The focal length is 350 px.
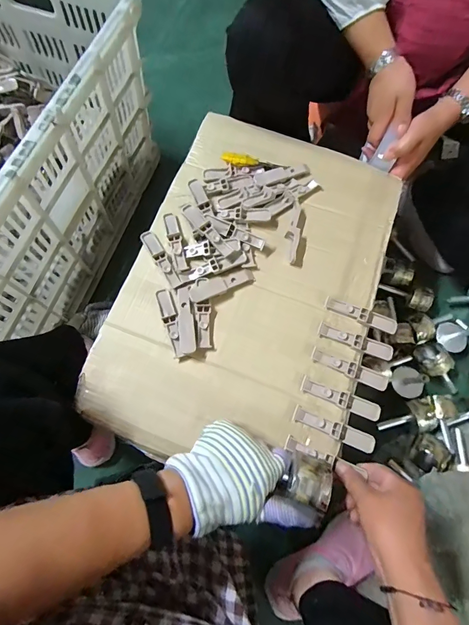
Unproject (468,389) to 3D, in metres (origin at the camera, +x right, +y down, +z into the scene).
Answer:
(0.469, 0.150, 0.767)

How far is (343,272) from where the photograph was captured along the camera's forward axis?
1.721 ft

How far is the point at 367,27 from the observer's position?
1.712 ft

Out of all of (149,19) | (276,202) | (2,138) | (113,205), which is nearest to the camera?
(276,202)

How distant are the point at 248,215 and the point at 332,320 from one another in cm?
19.7

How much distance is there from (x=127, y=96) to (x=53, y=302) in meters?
0.410

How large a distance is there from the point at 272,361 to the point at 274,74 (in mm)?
452

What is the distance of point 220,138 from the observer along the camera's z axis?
56.4cm

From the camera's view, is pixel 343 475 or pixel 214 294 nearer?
pixel 343 475

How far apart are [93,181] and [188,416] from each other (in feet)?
1.476

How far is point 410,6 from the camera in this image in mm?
533

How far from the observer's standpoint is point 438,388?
0.749 m

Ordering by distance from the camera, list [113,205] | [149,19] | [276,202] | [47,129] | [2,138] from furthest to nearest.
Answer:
[149,19]
[113,205]
[2,138]
[276,202]
[47,129]

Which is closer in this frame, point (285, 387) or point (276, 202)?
point (285, 387)

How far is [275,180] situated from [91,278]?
1.491ft

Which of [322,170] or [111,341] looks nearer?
[111,341]

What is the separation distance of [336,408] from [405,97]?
471 mm

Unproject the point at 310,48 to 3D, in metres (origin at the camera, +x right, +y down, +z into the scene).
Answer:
(0.121, -0.421, 0.538)

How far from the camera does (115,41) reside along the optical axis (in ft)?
1.662

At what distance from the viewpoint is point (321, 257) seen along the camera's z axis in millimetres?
529

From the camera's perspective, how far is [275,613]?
630mm

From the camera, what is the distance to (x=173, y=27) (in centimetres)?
100.9

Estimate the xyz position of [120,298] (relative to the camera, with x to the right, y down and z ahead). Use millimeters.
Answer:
(-162, -21, 484)
